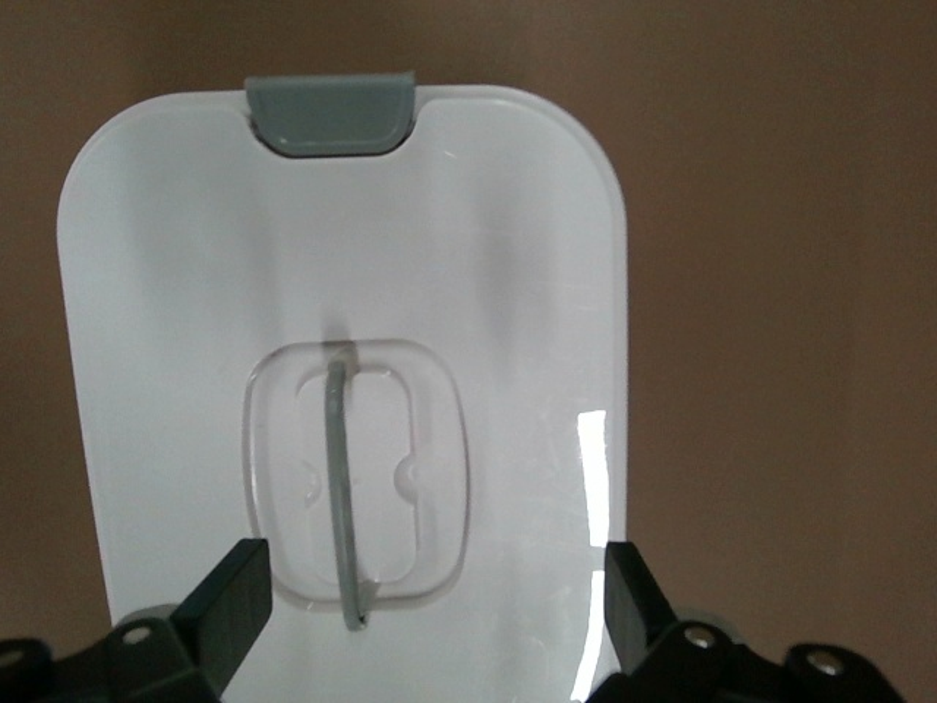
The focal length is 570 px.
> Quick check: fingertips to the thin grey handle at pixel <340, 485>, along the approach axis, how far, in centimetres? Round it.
About 8 cm along the axis.
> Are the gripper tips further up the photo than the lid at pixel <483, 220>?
No.
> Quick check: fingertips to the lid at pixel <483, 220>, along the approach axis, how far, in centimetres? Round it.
About 8 cm along the axis.
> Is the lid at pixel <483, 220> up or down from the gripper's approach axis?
Shift up.
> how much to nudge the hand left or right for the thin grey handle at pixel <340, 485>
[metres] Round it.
From here, 0.05 m to the left.
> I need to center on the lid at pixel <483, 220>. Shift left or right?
Right, as far as I can tell.
